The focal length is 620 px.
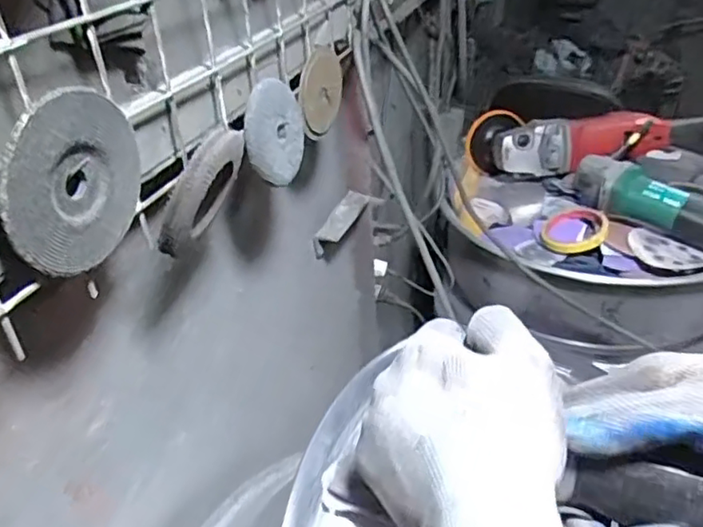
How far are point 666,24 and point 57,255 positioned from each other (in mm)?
1909

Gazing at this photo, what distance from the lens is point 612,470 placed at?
0.983 feet

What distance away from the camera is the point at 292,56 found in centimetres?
58.1

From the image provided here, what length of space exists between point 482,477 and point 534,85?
1464 mm

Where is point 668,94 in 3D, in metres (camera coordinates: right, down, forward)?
(0.900, -0.480, 1.754)

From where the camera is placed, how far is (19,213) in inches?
11.38

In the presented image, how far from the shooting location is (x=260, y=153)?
485 mm

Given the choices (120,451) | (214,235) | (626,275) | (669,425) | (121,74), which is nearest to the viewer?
(669,425)

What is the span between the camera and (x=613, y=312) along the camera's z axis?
2.712 feet

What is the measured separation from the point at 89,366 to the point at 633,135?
0.838 m

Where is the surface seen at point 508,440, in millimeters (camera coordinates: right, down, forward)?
(71, 81, 281)

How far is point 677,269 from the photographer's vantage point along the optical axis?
78.5 centimetres

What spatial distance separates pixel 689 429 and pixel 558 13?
1771mm

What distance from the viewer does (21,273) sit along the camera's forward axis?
31.0cm

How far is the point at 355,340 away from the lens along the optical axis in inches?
36.26

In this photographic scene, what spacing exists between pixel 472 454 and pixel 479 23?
5.755 ft

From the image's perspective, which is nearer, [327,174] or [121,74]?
[121,74]

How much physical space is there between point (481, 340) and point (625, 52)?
1729mm

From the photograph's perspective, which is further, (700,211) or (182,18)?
(700,211)

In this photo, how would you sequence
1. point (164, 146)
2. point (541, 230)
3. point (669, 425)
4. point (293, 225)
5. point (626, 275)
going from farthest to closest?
point (541, 230), point (626, 275), point (293, 225), point (164, 146), point (669, 425)

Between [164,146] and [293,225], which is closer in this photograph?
[164,146]

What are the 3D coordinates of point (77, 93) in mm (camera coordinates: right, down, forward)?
(-137, -85, 308)

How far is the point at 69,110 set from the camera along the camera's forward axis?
0.307 metres
